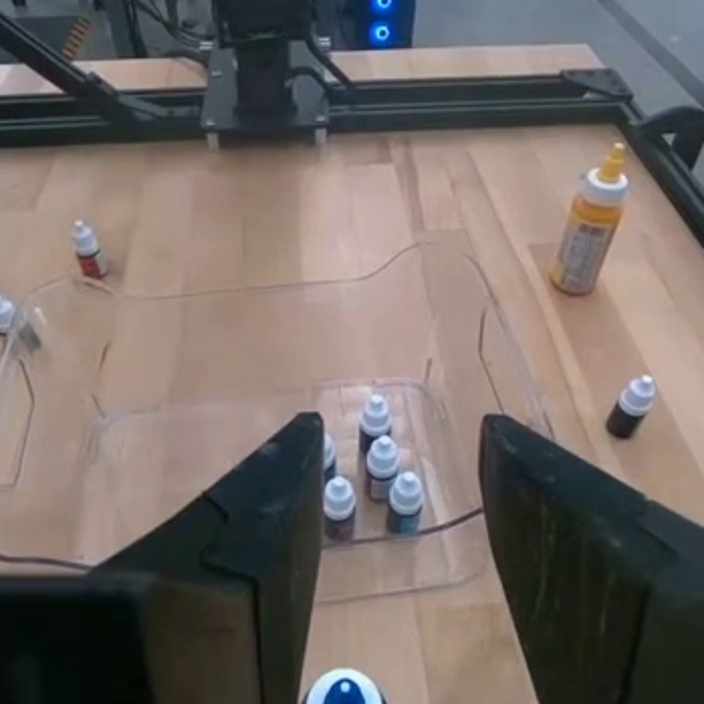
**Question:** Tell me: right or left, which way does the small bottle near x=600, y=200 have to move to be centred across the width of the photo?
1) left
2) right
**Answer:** 1) left

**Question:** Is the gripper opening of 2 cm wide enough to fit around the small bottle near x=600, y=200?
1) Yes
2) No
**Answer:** 2) No

